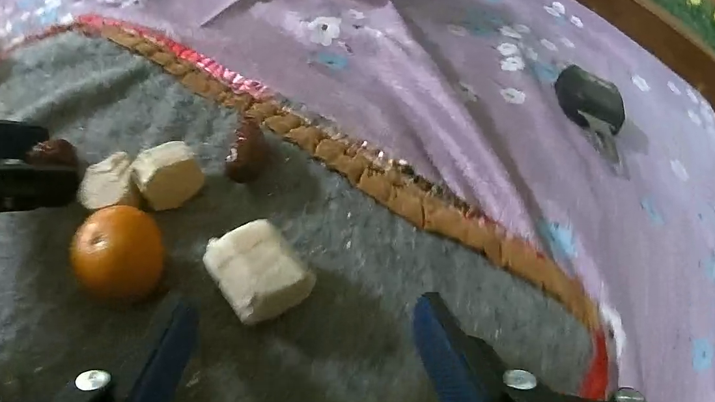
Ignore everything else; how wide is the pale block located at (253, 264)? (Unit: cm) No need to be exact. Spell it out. three centimetres
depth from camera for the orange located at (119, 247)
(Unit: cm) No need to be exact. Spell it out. twelve centimetres
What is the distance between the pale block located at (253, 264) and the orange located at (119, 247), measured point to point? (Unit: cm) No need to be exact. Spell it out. four centimetres
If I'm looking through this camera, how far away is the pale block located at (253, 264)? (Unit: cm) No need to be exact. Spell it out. twelve centimetres
